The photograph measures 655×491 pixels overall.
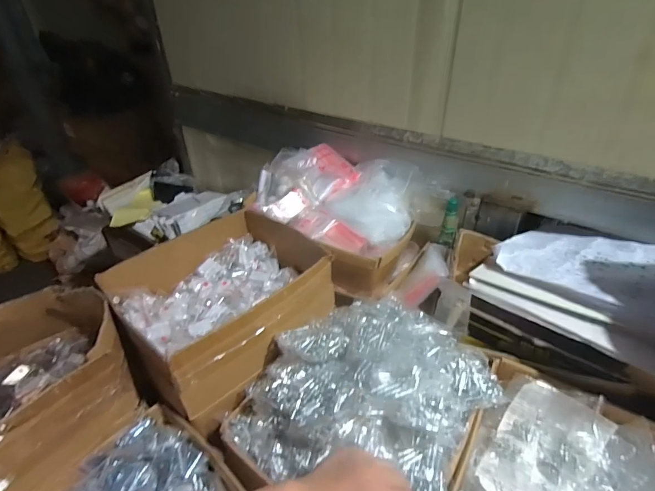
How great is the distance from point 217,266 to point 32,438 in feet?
1.237

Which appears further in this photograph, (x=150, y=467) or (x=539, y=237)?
(x=539, y=237)

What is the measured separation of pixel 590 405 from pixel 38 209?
2.576 m

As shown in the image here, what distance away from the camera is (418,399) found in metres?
0.473

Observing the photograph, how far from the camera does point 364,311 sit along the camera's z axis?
593 millimetres

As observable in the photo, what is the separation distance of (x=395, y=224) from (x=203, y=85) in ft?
2.479

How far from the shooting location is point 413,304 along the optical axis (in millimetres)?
648

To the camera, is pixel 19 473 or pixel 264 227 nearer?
pixel 19 473

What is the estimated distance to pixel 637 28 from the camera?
0.520 m

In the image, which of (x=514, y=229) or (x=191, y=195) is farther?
(x=191, y=195)

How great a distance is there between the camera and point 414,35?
0.706 metres

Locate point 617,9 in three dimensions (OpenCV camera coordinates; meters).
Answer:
(0.400, -0.326, 0.522)

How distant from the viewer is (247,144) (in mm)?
1174

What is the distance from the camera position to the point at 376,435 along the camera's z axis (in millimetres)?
468

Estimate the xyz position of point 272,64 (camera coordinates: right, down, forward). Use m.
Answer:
(-0.137, -0.450, 0.940)

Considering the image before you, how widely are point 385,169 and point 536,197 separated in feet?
1.029

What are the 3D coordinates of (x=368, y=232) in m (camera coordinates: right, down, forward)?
(0.078, -0.026, 0.727)

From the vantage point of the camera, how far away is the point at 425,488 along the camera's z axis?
0.439 metres

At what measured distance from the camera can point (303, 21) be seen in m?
0.834

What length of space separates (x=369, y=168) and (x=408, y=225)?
0.177 meters

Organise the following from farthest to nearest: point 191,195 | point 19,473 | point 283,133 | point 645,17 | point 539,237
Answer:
point 191,195
point 283,133
point 539,237
point 645,17
point 19,473

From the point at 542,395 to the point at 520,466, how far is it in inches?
4.11

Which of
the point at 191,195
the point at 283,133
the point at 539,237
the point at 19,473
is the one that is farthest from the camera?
the point at 191,195
